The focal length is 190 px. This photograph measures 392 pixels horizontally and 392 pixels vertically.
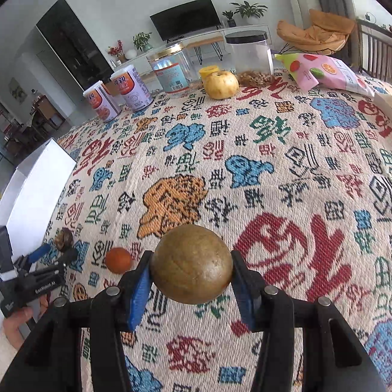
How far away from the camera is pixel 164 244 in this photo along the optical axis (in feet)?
0.325

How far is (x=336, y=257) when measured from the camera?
0.130m

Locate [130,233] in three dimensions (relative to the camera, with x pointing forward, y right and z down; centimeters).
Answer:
(22.3, -8.4, 4.7)

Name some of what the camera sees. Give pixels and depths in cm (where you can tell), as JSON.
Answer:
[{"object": "gold lid", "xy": [168, 50], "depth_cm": 29.7}, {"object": "yellow-capped container", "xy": [208, 71], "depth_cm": 33.2}, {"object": "yellowish apple-like fruit", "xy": [221, 85], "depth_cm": 29.3}, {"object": "pink snack bag", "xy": [326, 74]}, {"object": "black lid", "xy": [246, 37]}, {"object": "round olive-brown fruit", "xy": [191, 265], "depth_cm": 8.6}]

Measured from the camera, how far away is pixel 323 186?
16.3 cm

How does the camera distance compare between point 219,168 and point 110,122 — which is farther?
point 110,122

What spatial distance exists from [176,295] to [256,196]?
0.439ft

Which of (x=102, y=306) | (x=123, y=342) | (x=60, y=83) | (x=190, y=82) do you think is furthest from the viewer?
(x=60, y=83)

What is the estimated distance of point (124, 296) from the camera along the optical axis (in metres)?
0.068

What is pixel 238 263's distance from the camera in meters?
0.096

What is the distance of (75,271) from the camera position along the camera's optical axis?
220mm

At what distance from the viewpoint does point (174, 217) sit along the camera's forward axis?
215 millimetres

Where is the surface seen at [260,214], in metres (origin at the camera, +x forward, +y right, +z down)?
(0.181, 0.066, 0.018)

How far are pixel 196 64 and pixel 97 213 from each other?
246.5cm

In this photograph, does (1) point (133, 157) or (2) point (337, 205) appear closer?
(2) point (337, 205)

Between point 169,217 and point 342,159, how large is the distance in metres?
0.231

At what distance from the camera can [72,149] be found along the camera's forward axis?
0.479m

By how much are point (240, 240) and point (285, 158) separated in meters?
0.115
